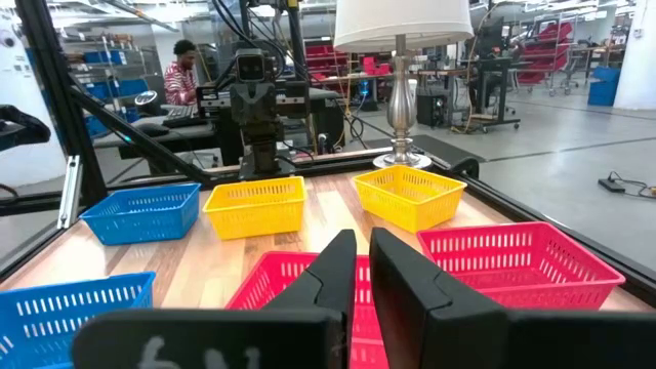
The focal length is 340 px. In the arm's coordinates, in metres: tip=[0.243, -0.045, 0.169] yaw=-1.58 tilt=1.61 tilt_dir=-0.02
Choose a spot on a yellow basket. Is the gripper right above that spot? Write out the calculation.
Yellow basket: pixel (253, 208)
Where the gripper would land: below the picture
Offset right in the picture ≈ -0.138 m
Offset up in the picture ≈ 0.366 m
Picture right, in the arm's axes = (cos(yaw), sin(yaw)) = (cos(-1.58), sin(-1.58)) = (-0.009, -1.000)
Picture up, in the arm's axes = (-sin(yaw), cos(yaw)) = (1.000, -0.009)
Move = offset right × picture right + offset up × picture up = -0.138 × (-0.009, -1.000) + 0.366 × (1.000, -0.009) = (0.367, 0.135) m
New position = tip + move = (0.243, -0.045) + (0.367, 0.135) = (0.610, 0.090) m
Distance to move = √(0.367² + 0.135²) = 0.391 m
Lined up (within 0.02 m)? 0.391 ≥ 0.02, so no
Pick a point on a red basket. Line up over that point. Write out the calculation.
Red basket: pixel (518, 261)
Where the gripper would land: below the picture
Offset right in the picture ≈ 0.191 m
Offset up in the picture ≈ 0.238 m
Picture right, in the arm's axes = (cos(yaw), sin(yaw)) = (cos(-1.58), sin(-1.58)) = (-0.009, -1.000)
Picture up, in the arm's axes = (-sin(yaw), cos(yaw)) = (1.000, -0.009)
Move = offset right × picture right + offset up × picture up = 0.191 × (-0.009, -1.000) + 0.238 × (1.000, -0.009) = (0.236, -0.193) m
New position = tip + move = (0.243, -0.045) + (0.236, -0.193) = (0.479, -0.238) m
Distance to move = √(0.236² + (-0.193)²) = 0.305 m
Lined up before the move (within 0.02 m)? 0.305 ≥ 0.02, so no
